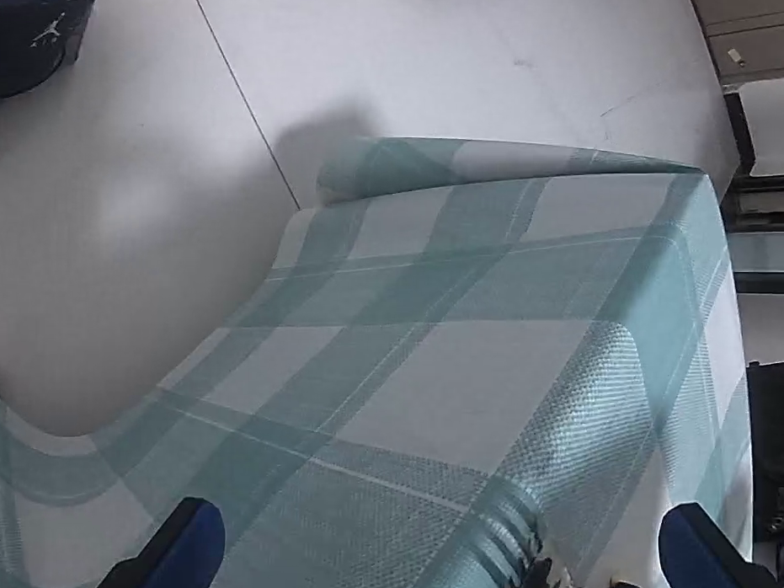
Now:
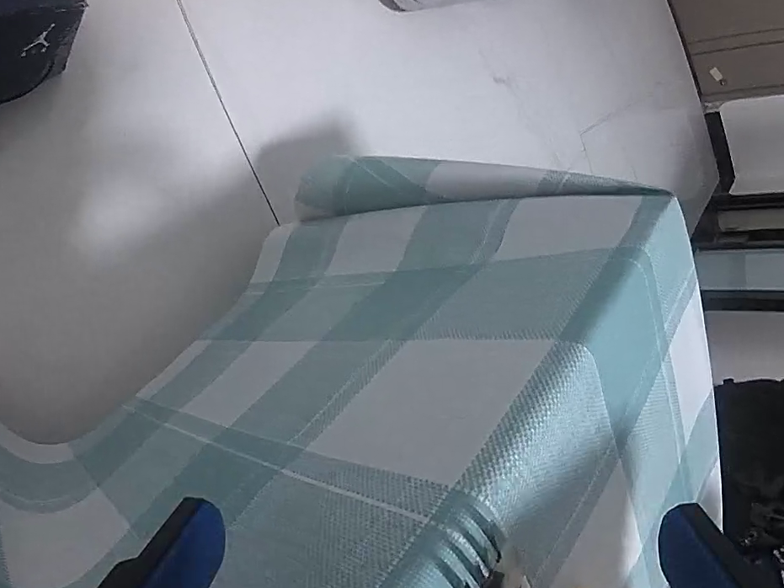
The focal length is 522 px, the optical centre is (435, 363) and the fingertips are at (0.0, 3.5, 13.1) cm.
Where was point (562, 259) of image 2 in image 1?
[595, 239]
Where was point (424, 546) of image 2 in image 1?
[463, 537]
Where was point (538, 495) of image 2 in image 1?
[579, 482]
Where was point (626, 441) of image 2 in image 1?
[664, 424]
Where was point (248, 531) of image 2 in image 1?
[275, 523]
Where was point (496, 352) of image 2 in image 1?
[531, 333]
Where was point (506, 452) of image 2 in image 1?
[547, 437]
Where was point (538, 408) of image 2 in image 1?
[579, 391]
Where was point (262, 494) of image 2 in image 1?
[289, 484]
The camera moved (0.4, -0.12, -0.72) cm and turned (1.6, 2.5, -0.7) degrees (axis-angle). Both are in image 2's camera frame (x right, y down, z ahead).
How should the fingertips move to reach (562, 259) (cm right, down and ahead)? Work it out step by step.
Same point in image 1: (595, 239)
Lens distortion: small
Without the rotation = (595, 239) rotated by (-1.6, -2.5, 0.7) degrees = (571, 258)
Parallax in x = 571 − 562 = 9 px, too small to triangulate
Depth ≈ 23.5 cm
Right of the camera ≈ 5.9 cm
Down from the camera ≈ -4.8 cm
From the fingertips = (right, down, depth) − fingertips = (5.9, -4.8, 23.5) − (0.0, 3.5, 13.1) = (5.9, -8.3, 10.4) cm
Between the fingers? no
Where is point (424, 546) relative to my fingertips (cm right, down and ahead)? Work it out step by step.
Same point in image 1: (463, 537)
Lens distortion: too large to triangulate
Depth ≈ 12.8 cm
Right of the camera ≈ -0.3 cm
Down from the camera ≈ 4.7 cm
From the fingertips = (right, down, depth) − fingertips = (-0.3, 4.7, 12.8) − (0.0, 3.5, 13.1) = (-0.3, 1.2, -0.3) cm
Between the fingers? maybe
